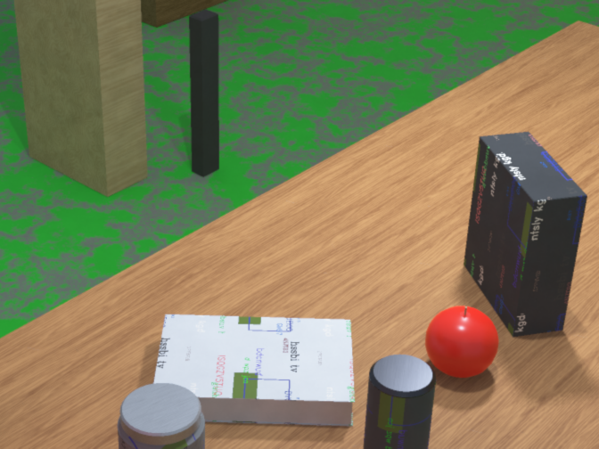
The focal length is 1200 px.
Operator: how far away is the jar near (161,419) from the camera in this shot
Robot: 1.15 meters
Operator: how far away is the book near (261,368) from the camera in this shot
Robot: 1.32 meters
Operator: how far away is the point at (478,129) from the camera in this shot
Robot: 1.91 meters
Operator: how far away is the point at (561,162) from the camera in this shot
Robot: 1.82 meters
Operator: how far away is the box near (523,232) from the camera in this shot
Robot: 1.38 meters
